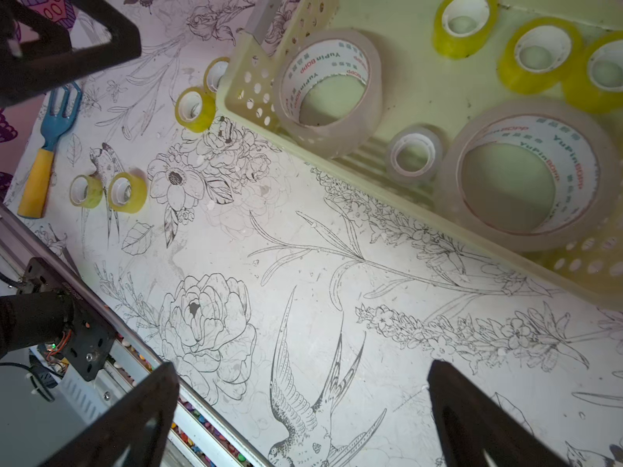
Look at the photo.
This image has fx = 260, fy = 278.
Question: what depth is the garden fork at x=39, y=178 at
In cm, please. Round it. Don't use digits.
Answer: Thirty-nine centimetres.

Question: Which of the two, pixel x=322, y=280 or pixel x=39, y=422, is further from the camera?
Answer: Pixel x=39, y=422.

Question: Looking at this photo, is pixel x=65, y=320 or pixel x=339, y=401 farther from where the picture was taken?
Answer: Pixel x=65, y=320.

